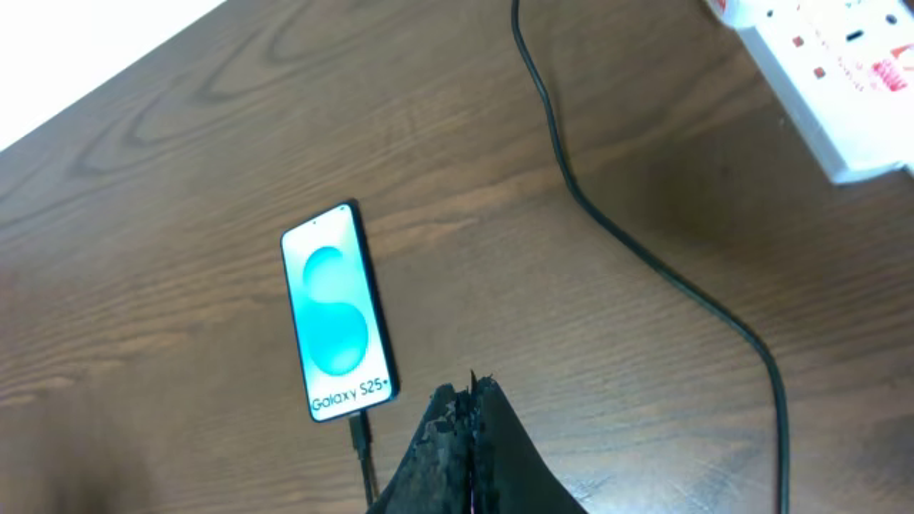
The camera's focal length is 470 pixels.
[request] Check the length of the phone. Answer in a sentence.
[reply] Based on the photo, the length of the phone is estimated at 0.156 meters.
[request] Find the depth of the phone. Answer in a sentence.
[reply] The estimated depth of the phone from the camera is 0.352 meters.
